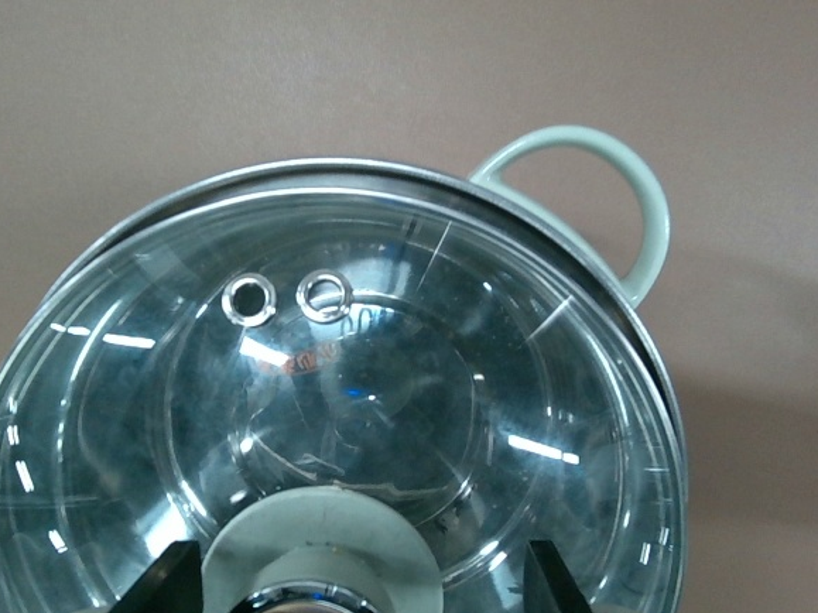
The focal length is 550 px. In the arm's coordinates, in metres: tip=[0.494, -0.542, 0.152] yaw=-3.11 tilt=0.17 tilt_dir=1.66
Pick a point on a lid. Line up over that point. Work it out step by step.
Lid: at (324, 465)
Spot straight below the gripper: (364, 552)
Offset right in the picture ~ -0.016 m
Offset up in the picture ~ 0.012 m
Picture right, in the arm's axes = (cos(yaw), sin(yaw)) = (cos(-3.11), sin(-3.11)) = (-1.000, -0.032)
Picture up, in the arm's axes = (-sin(yaw), cos(yaw)) = (0.032, -1.000)
Move = offset right * picture right + offset up * picture up = -0.016 * (-1.000, -0.032) + 0.012 * (0.032, -1.000) = (0.016, -0.011) m
New position = tip + move = (0.494, -0.542) + (0.016, -0.011) = (0.510, -0.553) m
Length of the move = sqrt(0.016**2 + (-0.011)**2) = 0.019 m
Lined up before moving (within 0.02 m)? 0.019 < 0.02, so yes
